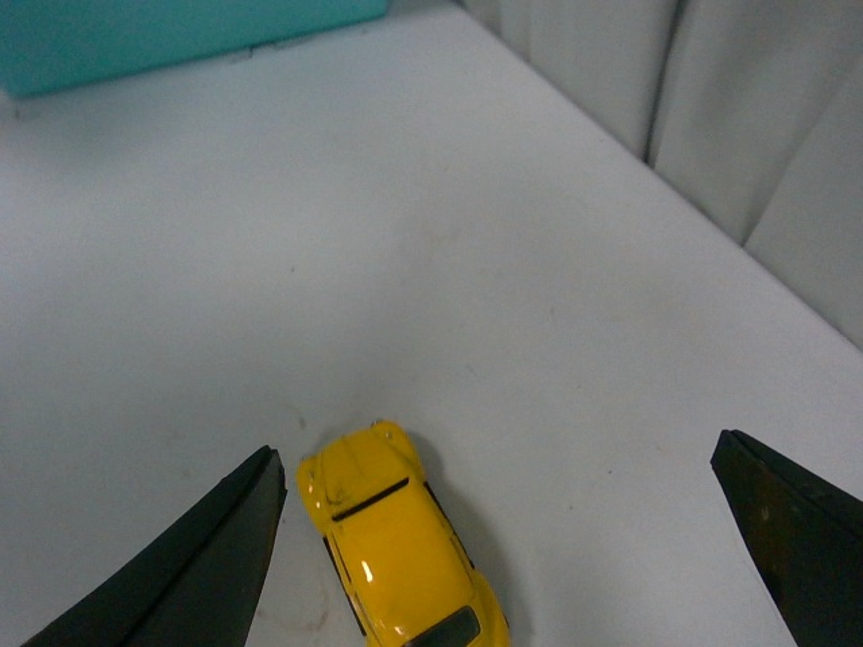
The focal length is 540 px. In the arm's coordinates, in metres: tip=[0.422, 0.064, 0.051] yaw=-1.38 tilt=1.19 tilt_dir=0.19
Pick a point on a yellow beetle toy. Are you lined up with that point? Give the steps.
Yellow beetle toy: at (395, 542)
Spot straight below the gripper: (456, 573)
Offset right in the picture ≈ -0.020 m
Offset up in the picture ≈ 0.009 m
Picture right, in the arm's axes = (cos(yaw), sin(yaw)) = (cos(-1.38), sin(-1.38)) = (0.190, -0.982)
Picture up, in the arm's axes = (-sin(yaw), cos(yaw)) = (0.982, 0.190)
Move = offset right × picture right + offset up × picture up = -0.020 × (0.190, -0.982) + 0.009 × (0.982, 0.190) = (0.005, 0.021) m
New position = tip + move = (0.422, 0.064) + (0.005, 0.021) = (0.427, 0.085) m
Length of the move = √(0.005² + 0.021²) = 0.022 m
Lined up (within 0.02 m)? 0.022 ≥ 0.02, so no
